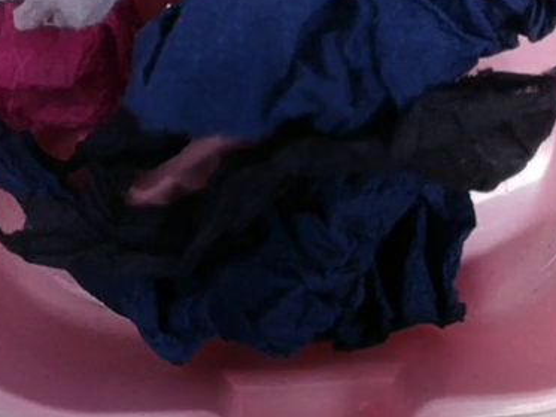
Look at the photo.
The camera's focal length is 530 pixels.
Which of these is closer to the viewer: pixel (547, 303) or pixel (254, 148)?
Pixel (254, 148) is nearer the lens.
Is the distance from the camera to pixel (459, 106) smaller than the distance from the camera to pixel (523, 267)?
Yes
At what distance from the camera does pixel (169, 182) appear? Give it in inches.
Roughly 3.0 inches.
Looking at this photo, what's the depth of pixel (424, 267)? Give it in inches.
It's roughly 3.4 inches from the lens.
Say the depth of pixel (552, 258). Give it in inches.
That's 4.0 inches.
Pixel (459, 106) to pixel (424, 267), how far? Give it in inches.
My estimate is 1.2 inches.
